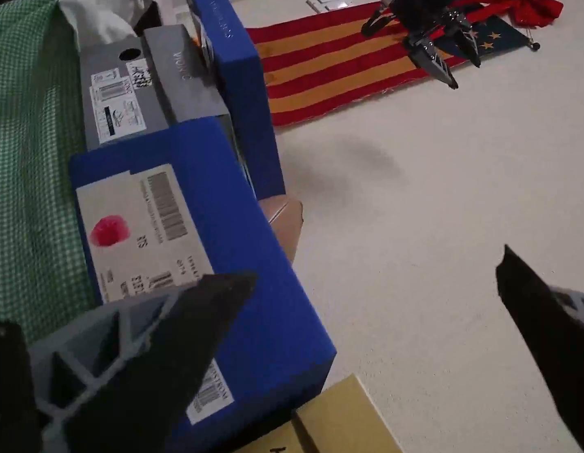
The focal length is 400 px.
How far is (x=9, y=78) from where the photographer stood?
476 mm

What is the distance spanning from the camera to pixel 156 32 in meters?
0.421

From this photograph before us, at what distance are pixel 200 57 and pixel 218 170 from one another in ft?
0.708

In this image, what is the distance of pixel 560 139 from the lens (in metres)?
0.707

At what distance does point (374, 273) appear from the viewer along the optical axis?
62.1 cm

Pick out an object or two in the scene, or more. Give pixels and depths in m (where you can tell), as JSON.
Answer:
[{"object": "beige shoe", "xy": [285, 224]}, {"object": "striped flag", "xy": [329, 71], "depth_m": 0.888}, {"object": "shoe box", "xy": [278, 332], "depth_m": 0.185}]

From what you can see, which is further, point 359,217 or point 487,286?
point 359,217

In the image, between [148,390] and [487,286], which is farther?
[487,286]

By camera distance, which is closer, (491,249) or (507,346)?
(507,346)

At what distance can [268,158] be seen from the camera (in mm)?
472

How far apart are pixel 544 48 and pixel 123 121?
1017 mm

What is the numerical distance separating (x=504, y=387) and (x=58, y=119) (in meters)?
0.621

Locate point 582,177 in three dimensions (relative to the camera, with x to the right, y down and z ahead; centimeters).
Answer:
(54.9, -8.4, 65.3)

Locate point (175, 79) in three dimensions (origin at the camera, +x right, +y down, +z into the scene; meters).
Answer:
(-0.111, -0.133, 0.367)

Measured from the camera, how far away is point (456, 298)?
1.900 ft

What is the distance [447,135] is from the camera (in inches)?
29.60

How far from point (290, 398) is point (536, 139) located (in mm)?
757

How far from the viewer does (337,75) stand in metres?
0.875
